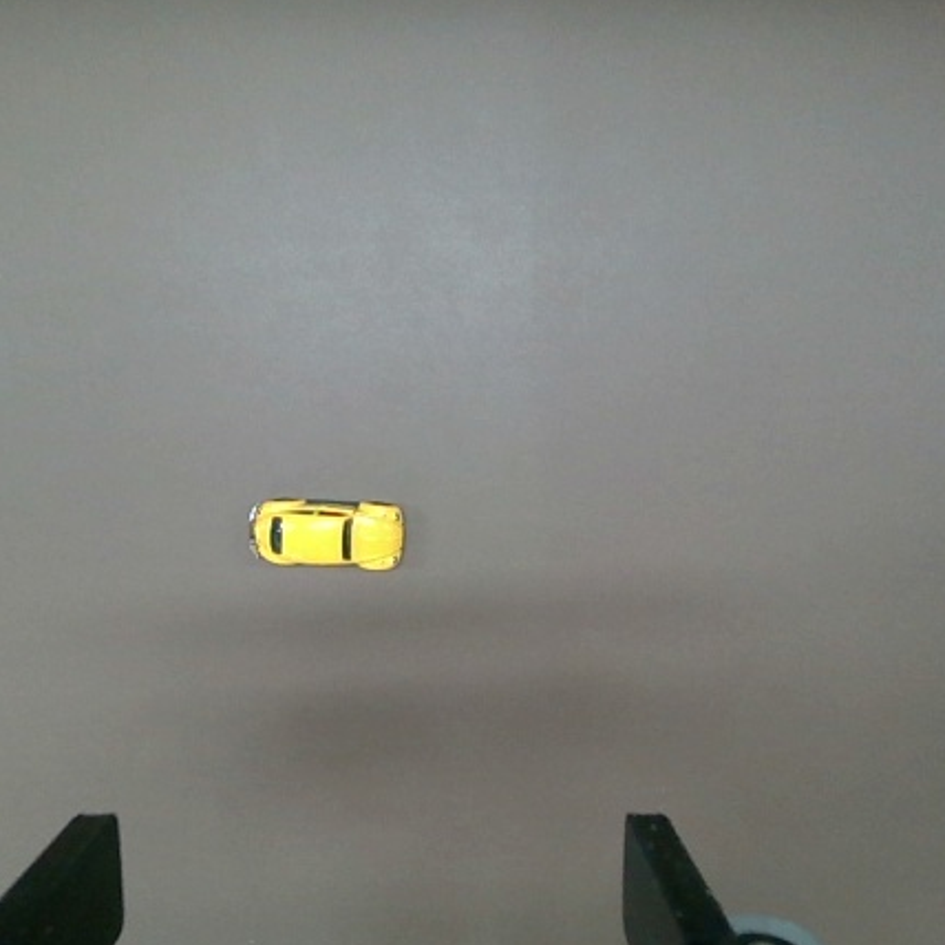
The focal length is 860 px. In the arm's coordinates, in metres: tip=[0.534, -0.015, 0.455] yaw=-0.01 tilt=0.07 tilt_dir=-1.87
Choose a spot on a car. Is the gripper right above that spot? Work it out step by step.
Car: at (292, 531)
Spot straight below the gripper: (427, 496)
Offset right in the picture ≈ -0.093 m
Offset up in the picture ≈ -0.019 m
Picture right, in the arm's axes = (cos(yaw), sin(yaw)) = (cos(-0.01), sin(-0.01)) = (1.000, -0.010)
Picture up, in the arm's axes = (-sin(yaw), cos(yaw)) = (0.010, 1.000)
Move = offset right × picture right + offset up × picture up = -0.093 × (1.000, -0.010) + (-0.019) × (0.010, 1.000) = (-0.093, -0.018) m
New position = tip + move = (0.534, -0.015) + (-0.093, -0.018) = (0.441, -0.033) m
Length of the move = √((-0.093)² + (-0.018)²) = 0.095 m
Lined up (within 0.02 m)? 0.095 ≥ 0.02, so no
